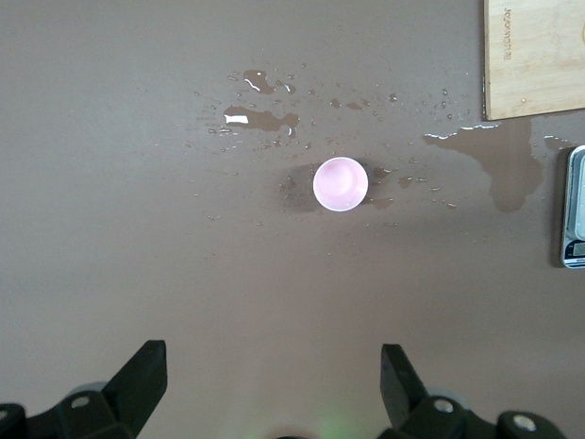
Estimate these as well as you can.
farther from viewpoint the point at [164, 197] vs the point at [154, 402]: point at [164, 197]
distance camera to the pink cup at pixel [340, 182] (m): 0.560
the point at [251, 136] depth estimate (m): 0.584
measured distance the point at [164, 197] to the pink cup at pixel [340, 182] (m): 0.288
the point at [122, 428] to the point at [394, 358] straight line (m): 0.091
